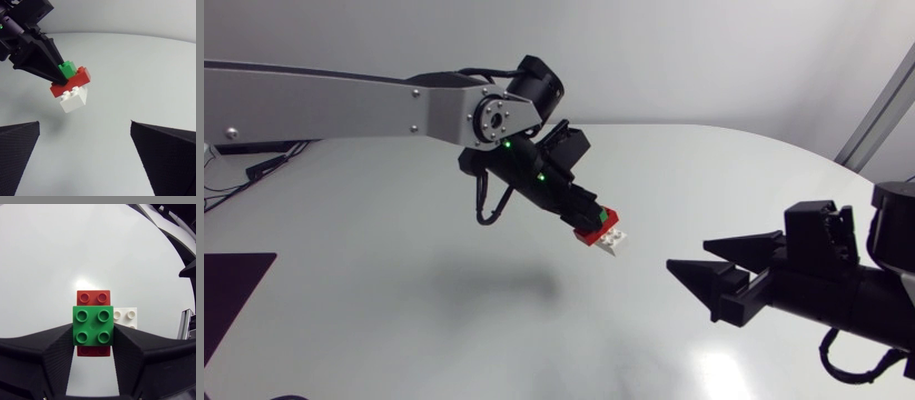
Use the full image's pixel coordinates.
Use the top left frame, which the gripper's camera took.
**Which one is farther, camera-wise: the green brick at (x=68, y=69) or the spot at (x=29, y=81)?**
The spot at (x=29, y=81)

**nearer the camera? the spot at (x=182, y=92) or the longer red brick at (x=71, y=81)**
The longer red brick at (x=71, y=81)

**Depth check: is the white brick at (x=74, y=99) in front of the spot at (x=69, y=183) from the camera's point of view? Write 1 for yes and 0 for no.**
1

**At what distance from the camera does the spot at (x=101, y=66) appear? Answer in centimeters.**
52.1 centimeters

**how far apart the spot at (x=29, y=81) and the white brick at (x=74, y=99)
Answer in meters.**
0.407 meters

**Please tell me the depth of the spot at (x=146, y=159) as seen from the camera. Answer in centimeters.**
8.8 centimeters

